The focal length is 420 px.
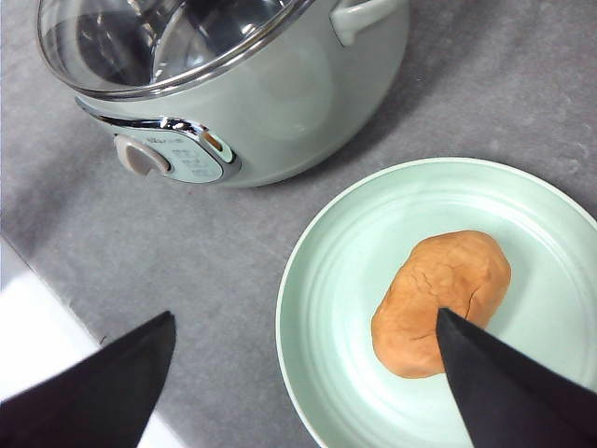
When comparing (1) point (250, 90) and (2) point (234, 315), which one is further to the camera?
(2) point (234, 315)

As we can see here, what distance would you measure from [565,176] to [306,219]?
177mm

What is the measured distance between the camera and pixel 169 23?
1.264 ft

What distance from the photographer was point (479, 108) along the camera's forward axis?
12.10 inches

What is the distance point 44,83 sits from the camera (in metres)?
0.52

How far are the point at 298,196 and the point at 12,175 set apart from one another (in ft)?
1.15

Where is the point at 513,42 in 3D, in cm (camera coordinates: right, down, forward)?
(15.4, -13.5, 31.6)

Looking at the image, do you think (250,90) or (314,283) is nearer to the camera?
(250,90)

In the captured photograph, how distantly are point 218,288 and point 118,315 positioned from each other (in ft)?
0.32

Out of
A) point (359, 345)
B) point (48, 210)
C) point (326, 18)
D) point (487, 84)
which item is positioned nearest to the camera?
point (326, 18)

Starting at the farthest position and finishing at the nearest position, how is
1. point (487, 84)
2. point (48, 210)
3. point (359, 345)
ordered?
point (48, 210)
point (487, 84)
point (359, 345)

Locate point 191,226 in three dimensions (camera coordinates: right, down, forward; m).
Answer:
(-0.099, 0.003, 0.362)

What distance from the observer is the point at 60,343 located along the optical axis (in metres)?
0.37

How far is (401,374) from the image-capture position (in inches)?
8.80

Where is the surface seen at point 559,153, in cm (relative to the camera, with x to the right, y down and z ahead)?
(16.5, -4.5, 27.7)

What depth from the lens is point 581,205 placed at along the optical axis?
0.26 meters

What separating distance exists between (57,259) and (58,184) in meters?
0.09

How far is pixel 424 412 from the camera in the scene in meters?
0.25

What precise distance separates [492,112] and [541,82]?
0.124ft

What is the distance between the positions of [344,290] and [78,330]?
23.8 cm

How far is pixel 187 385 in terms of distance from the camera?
31.2 cm

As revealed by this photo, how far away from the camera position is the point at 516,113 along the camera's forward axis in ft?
0.97

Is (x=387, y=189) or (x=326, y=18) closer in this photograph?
(x=326, y=18)
